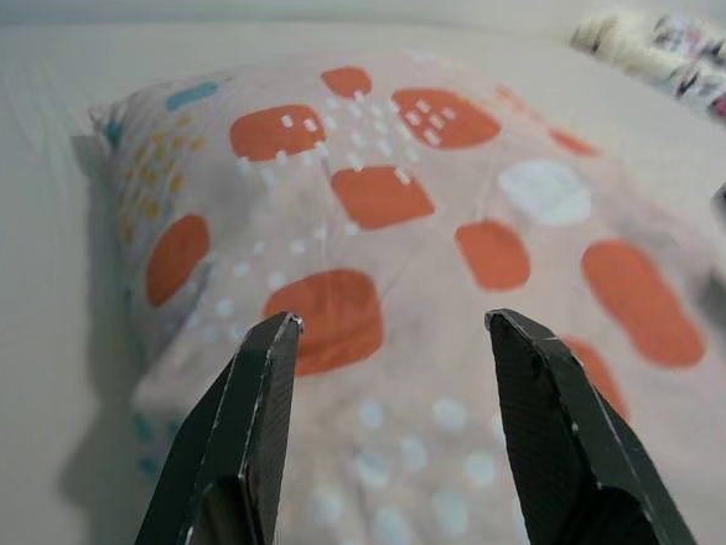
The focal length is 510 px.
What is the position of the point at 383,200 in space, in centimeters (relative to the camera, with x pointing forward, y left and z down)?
(28.2, -1.1, -4.0)

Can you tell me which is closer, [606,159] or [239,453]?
[239,453]

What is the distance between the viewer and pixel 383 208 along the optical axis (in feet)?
0.91

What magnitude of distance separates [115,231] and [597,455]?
38.2 centimetres

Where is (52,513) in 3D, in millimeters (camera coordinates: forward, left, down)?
(229, 141, 110)

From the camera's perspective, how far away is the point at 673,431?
0.22 metres

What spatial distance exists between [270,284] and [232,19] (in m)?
0.73

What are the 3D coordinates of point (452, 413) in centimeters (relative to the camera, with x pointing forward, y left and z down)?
(19.8, -3.5, 5.5)

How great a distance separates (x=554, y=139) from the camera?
36.9 centimetres

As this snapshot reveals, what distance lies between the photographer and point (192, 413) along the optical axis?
7.6 cm

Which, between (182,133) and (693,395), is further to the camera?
(182,133)

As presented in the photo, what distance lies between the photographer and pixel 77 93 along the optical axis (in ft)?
1.78

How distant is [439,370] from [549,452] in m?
0.13

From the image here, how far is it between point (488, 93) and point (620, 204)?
6.21 inches

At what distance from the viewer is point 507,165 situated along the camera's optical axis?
1.084ft

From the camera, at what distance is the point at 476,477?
0.18 meters

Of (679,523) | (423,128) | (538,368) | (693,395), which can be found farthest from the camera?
(423,128)

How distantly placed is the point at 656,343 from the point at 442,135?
18.4cm

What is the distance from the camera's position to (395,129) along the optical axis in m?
0.34

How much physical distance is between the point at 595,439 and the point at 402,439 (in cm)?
13.0

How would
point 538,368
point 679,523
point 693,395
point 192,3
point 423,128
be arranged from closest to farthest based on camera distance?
1. point 679,523
2. point 538,368
3. point 693,395
4. point 423,128
5. point 192,3

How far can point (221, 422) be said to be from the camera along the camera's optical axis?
0.07 m
